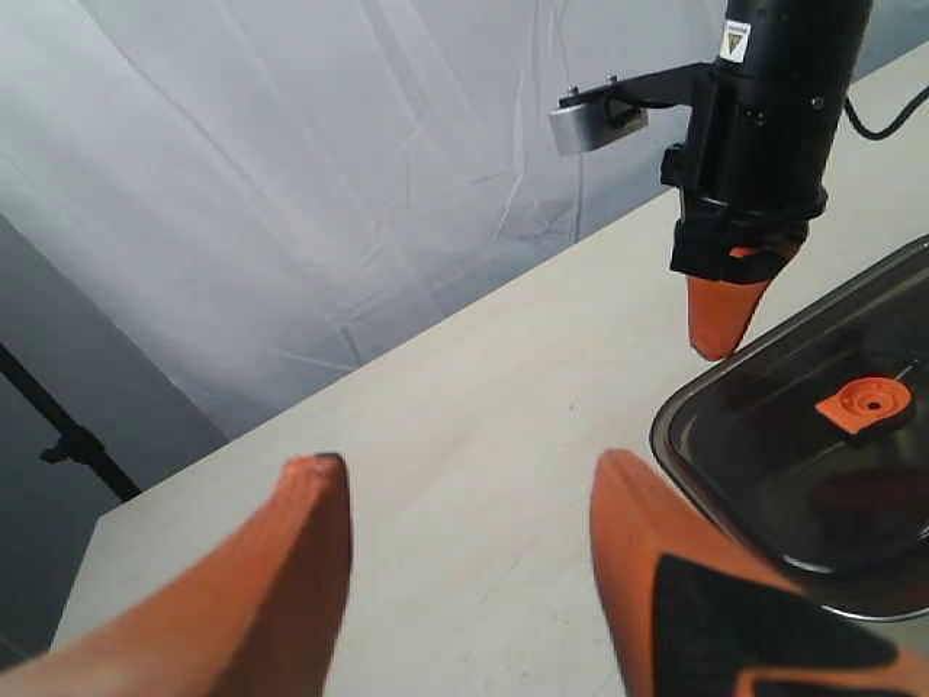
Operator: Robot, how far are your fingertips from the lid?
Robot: 31.0cm
